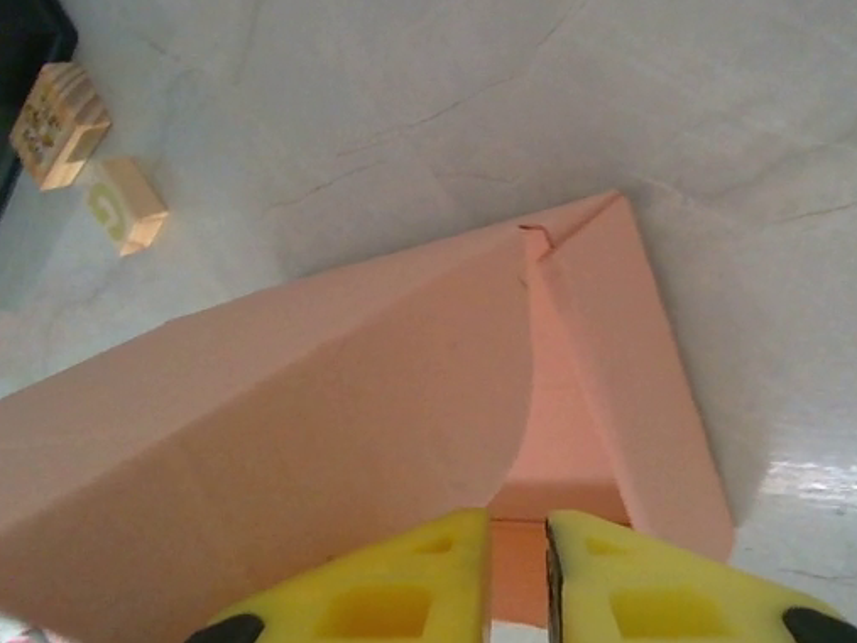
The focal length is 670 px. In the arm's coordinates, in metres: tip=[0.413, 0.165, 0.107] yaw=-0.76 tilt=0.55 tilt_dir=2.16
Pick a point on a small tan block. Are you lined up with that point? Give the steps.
Small tan block: pixel (63, 122)
Going straight down, the gripper lands at: (707, 323)
Gap right in the image ≈ -0.265 m
Gap up in the image ≈ 0.042 m
Image right, in the arm's axes = (cos(yaw), sin(yaw)) = (cos(-0.76), sin(-0.76)) = (0.725, -0.689)
Image up, in the arm's axes = (-sin(yaw), cos(yaw)) = (0.689, 0.725)
Move = gap right × image right + gap up × image up = -0.265 × (0.725, -0.689) + 0.042 × (0.689, 0.725) = (-0.163, 0.213) m
Target = tip + move = (0.413, 0.165) + (-0.163, 0.213) = (0.250, 0.378) m
Distance to move = √((-0.163)² + 0.213²) = 0.268 m
Lined up (within 0.02 m)? 0.268 ≥ 0.02, so no
